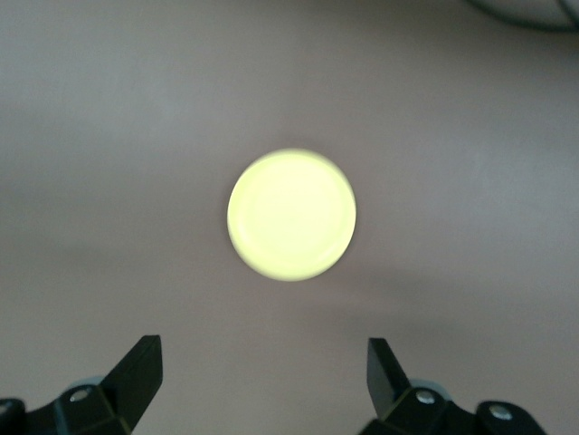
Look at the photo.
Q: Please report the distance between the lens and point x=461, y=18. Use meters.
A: 0.498 m.
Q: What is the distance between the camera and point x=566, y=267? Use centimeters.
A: 54.3 cm.
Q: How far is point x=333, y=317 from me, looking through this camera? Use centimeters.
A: 54.6 cm.
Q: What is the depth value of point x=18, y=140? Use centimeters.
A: 50.6 cm.
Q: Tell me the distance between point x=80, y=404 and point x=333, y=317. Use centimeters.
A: 47.4 cm.
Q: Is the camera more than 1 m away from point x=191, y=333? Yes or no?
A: No.
